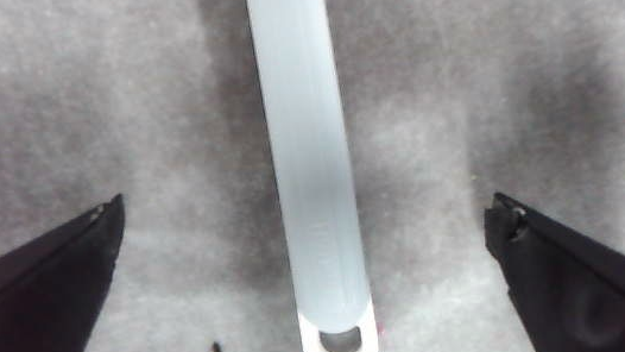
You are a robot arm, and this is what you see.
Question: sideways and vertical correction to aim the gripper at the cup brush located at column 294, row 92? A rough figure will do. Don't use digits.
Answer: Left: zero centimetres / up: three centimetres.

